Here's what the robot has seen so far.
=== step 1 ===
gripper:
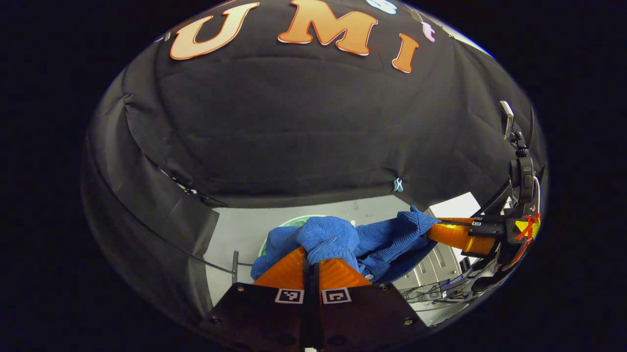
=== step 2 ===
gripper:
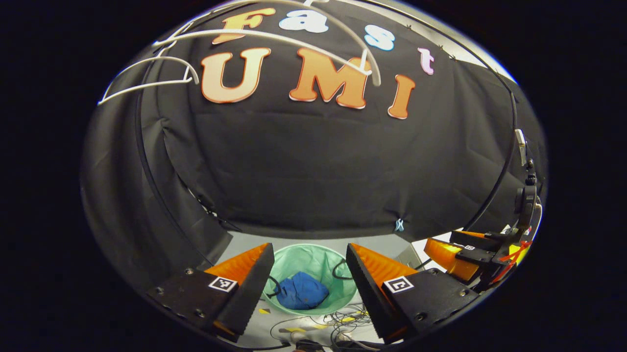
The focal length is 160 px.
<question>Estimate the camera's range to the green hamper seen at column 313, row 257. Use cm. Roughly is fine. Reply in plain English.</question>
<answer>70 cm from the camera.</answer>
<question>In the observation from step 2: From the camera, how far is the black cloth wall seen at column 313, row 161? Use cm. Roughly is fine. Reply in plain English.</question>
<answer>I'd say 77 cm.</answer>
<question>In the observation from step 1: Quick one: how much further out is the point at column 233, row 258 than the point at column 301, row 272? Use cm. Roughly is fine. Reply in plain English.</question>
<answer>My estimate is 63 cm.</answer>
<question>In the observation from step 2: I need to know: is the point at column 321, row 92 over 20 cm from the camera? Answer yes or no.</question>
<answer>Yes</answer>
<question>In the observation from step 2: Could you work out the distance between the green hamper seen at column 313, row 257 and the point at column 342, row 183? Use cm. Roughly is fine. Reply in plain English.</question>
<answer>Roughly 49 cm.</answer>
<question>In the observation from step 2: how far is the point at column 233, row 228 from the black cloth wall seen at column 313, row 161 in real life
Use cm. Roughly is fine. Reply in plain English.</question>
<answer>They're about 84 cm apart.</answer>
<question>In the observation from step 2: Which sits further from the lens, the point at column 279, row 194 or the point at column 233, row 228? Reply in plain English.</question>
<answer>The farther one is the point at column 233, row 228.</answer>
